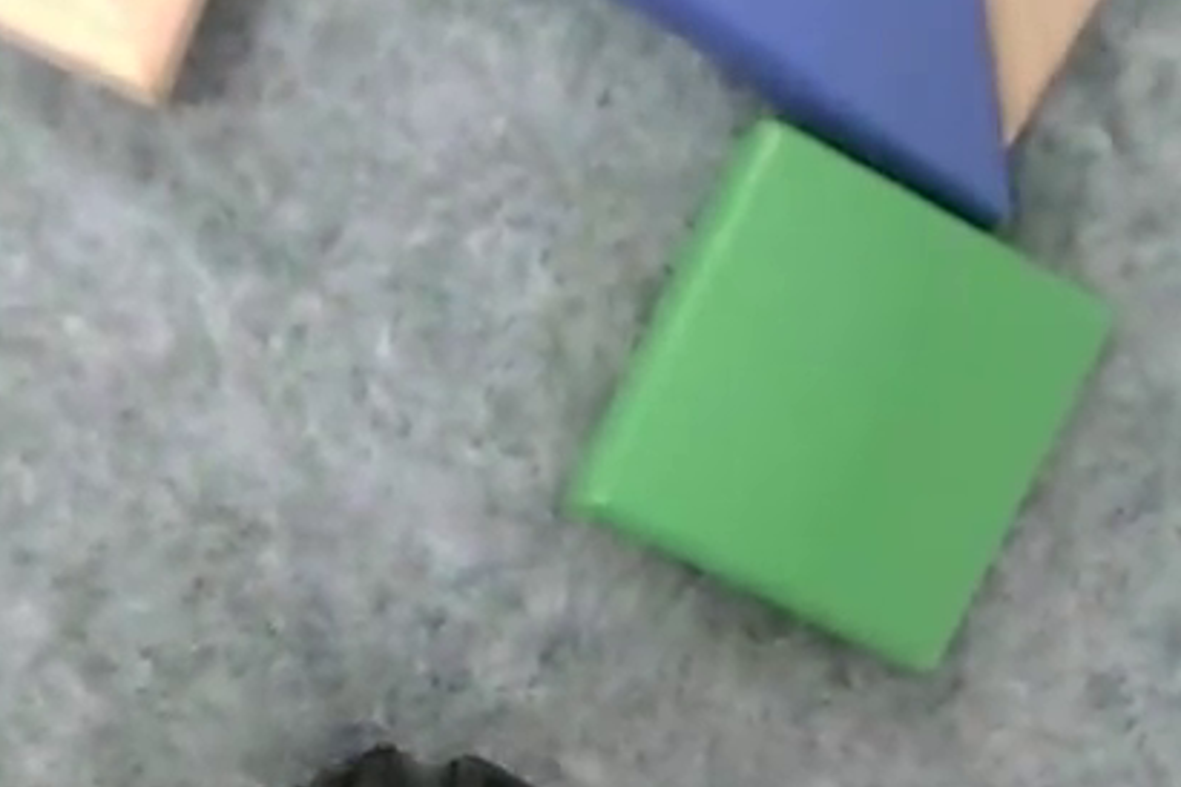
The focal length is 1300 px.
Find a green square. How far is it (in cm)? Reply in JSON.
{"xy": [843, 406], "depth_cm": 11.1}
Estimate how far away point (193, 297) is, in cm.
10.7
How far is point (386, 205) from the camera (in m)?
0.109
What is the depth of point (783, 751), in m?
0.126
